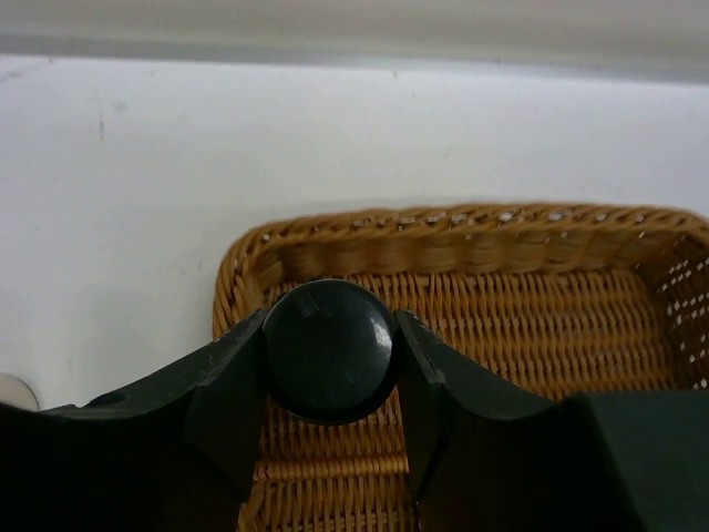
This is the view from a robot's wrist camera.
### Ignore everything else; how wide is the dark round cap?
35 millimeters

